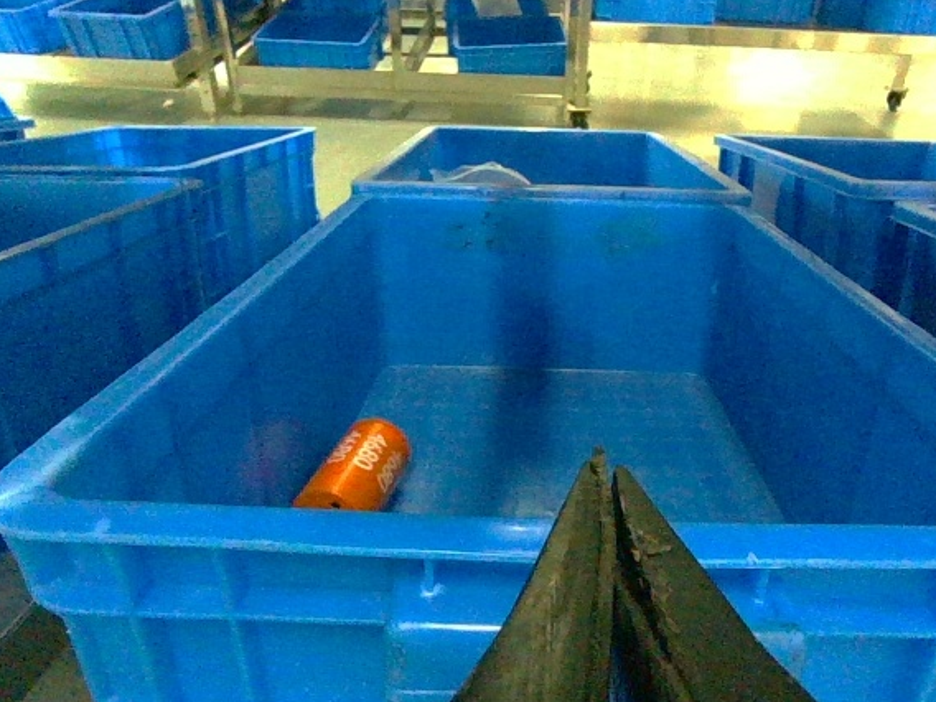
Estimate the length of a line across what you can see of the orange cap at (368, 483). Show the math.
Real span ≈ 4.5 cm
Edge pixels: (330, 454), (389, 499)
Span in the image = sqrt((389 - 330)^2 + (499 - 454)^2) = 74 px
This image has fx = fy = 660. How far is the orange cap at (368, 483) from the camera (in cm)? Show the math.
Depth = focal length * real span / span in the image = 660 * 4.5 / 74 = 40.1 cm
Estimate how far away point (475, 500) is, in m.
0.43
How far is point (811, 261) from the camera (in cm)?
39.7
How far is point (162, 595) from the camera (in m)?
0.17
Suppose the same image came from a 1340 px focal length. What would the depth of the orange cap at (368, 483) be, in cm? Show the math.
Depth = focal length * real span / span in the image = 1340 * 4.5 / 74 = 81.5 cm
